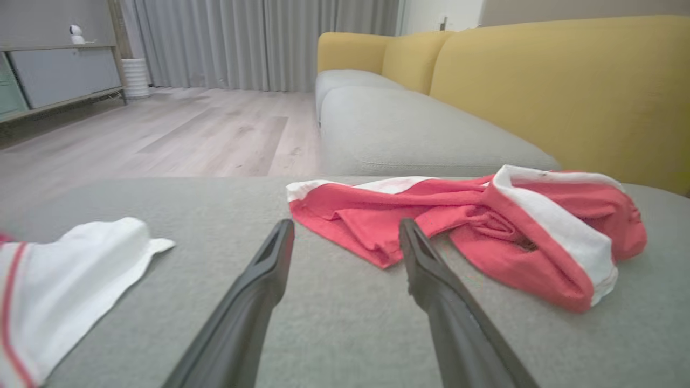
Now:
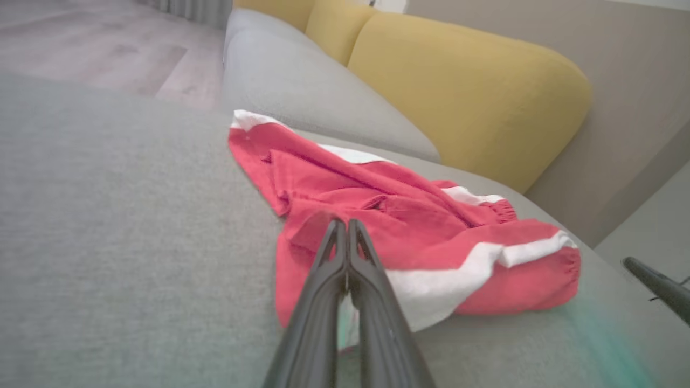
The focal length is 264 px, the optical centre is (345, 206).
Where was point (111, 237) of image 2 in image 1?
[294, 310]
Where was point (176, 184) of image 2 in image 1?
[325, 255]
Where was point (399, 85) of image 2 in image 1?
[491, 99]
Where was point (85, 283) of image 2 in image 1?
[286, 352]
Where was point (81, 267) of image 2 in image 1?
[280, 338]
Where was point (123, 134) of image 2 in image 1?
[278, 216]
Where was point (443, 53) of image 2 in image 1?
[539, 54]
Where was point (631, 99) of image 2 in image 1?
out of view
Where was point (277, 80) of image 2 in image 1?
[372, 130]
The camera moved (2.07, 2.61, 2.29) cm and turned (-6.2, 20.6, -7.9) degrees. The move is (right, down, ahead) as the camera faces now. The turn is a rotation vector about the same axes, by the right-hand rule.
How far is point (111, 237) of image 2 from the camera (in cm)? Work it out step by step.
In image 1: (294, 310)
Lens distortion: too large to triangulate
Depth by eye: about 13.7 cm
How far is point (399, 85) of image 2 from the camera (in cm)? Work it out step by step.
In image 1: (491, 99)
Lens distortion: small
Without the rotation = (491, 99) rotated by (6.2, -20.6, 7.9) degrees = (401, 94)
Disparity in y = 94 - 85 = 9 px, too small to triangulate
Depth by eye: about 103.1 cm
